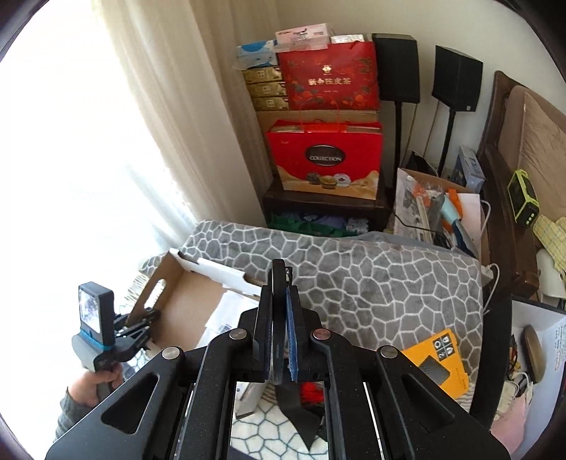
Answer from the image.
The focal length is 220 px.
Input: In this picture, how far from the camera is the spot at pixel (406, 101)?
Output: Roughly 50.5cm
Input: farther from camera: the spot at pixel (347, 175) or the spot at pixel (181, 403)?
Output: The spot at pixel (347, 175)
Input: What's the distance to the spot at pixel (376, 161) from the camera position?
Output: Roughly 54.4cm
